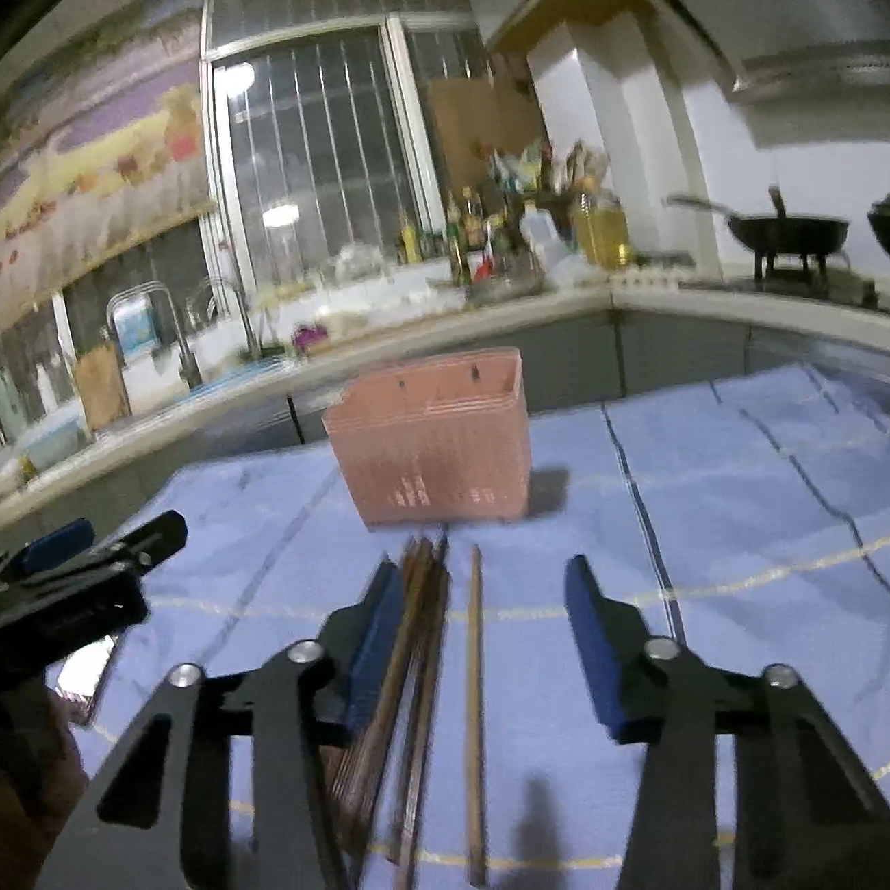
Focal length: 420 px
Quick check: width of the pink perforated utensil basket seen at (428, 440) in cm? About 16.1 centimeters across.
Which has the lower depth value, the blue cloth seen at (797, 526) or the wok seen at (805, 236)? Pretty sure it's the blue cloth.
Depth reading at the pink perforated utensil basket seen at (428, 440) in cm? Maybe 32.3 centimeters.
